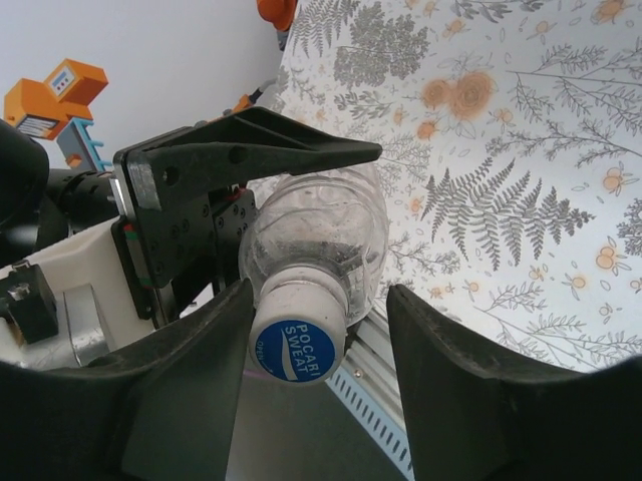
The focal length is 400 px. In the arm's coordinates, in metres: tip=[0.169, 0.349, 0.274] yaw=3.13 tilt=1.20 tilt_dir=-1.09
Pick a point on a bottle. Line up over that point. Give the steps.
Bottle: at (299, 333)
Where the gripper would land: (318, 289)
Error right in the picture ≈ 0.011 m, after correcting for the viewing angle (in raw pixels, the point is left of the landing spot)
Error up in the picture ≈ -0.013 m
Picture right, in the arm's axes = (cos(yaw), sin(yaw)) = (cos(3.13), sin(3.13)) = (-1.000, 0.012)
Picture up, in the arm's axes = (-sin(yaw), cos(yaw)) = (-0.012, -1.000)
Move = error right × picture right + error up × picture up = 0.011 × (-1.000, 0.012) + (-0.013) × (-0.012, -1.000) = (-0.011, 0.013) m
New position = tip + move = (0.169, 0.349) + (-0.011, 0.013) = (0.158, 0.362) m
Length of the move = √((-0.011)² + 0.013²) = 0.017 m
Lined up to begin with (within 0.02 m)? 0.017 < 0.02, so yes
